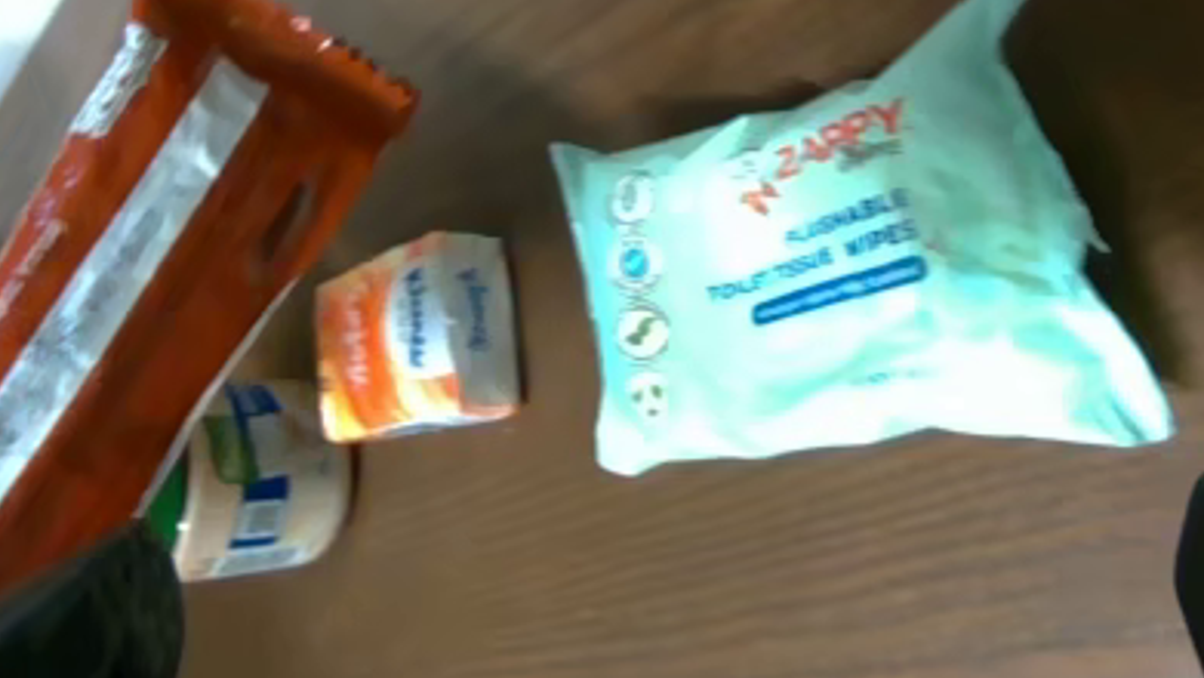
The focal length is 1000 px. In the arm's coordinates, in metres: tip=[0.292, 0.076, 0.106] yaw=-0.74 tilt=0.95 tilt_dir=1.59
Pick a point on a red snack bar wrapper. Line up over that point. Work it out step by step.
Red snack bar wrapper: at (241, 118)
Spot straight below the gripper: (1110, 514)
Error right in the image: about -0.077 m
Error up in the image: about 0.061 m
Image right, in the arm's axes = (cos(yaw), sin(yaw)) = (cos(-0.74), sin(-0.74)) = (0.738, -0.674)
Image up, in the arm's axes = (-sin(yaw), cos(yaw)) = (0.674, 0.738)
Move = error right * image right + error up * image up = -0.077 * (0.738, -0.674) + 0.061 * (0.674, 0.738) = (-0.016, 0.097) m
New position = tip + move = (0.292, 0.076) + (-0.016, 0.097) = (0.276, 0.173) m
Distance to move = sqrt((-0.016)^2 + 0.097^2) = 0.098 m
Lined up before moving (within 0.02 m)? 0.098 >= 0.02, so no
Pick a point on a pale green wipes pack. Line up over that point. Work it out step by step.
Pale green wipes pack: at (842, 300)
Spot straight below the gripper: (1110, 514)
Error right in the image: about -0.036 m
Error up in the image: about 0.038 m
Image right, in the arm's axes = (cos(yaw), sin(yaw)) = (cos(-0.74), sin(-0.74)) = (0.738, -0.674)
Image up, in the arm's axes = (-sin(yaw), cos(yaw)) = (0.674, 0.738)
Move = error right * image right + error up * image up = -0.036 * (0.738, -0.674) + 0.038 * (0.674, 0.738) = (-0.001, 0.052) m
New position = tip + move = (0.292, 0.076) + (-0.001, 0.052) = (0.291, 0.128) m
Distance to move = sqrt((-0.001)^2 + 0.052^2) = 0.052 m
Lined up before moving (within 0.02 m)? 0.052 >= 0.02, so no
